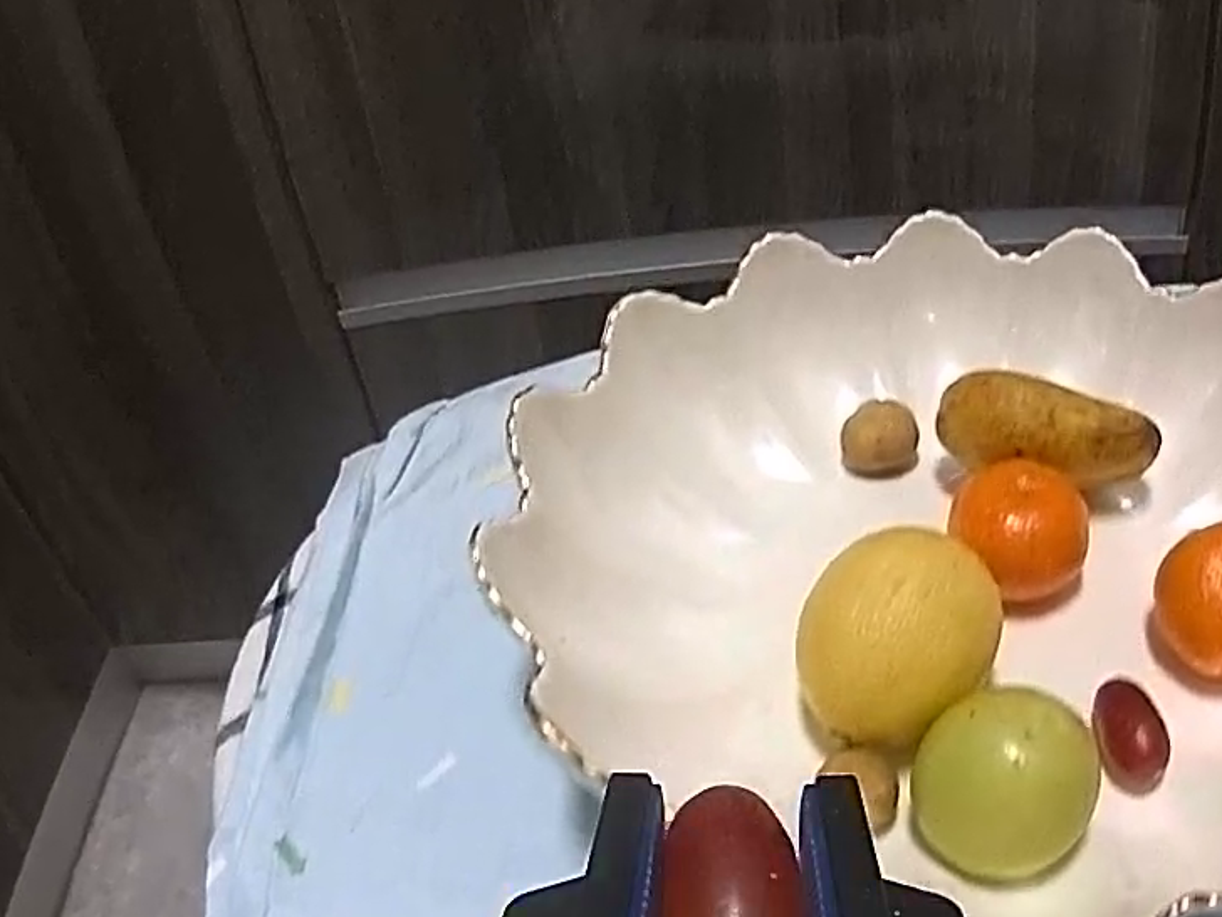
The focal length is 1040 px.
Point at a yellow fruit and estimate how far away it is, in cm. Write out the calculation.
Pixel: (905, 610)
Edges: (809, 706), (976, 560)
Span in pixels = sqrt((976 - 809)**2 + (706 - 560)**2) = 222 px
True span ~ 5.8 cm
Depth = focal length * true span / span in pixels = 1040 * 5.8 / 222 = 27.2 cm
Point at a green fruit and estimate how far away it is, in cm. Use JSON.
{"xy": [1007, 763], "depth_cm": 23.4}
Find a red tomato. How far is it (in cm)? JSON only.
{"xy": [727, 869], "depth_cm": 10.8}
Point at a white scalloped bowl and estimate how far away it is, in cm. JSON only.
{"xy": [690, 497], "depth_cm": 35.1}
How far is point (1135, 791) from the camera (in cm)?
26.6
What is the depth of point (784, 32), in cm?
54.7
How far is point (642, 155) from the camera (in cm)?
60.0
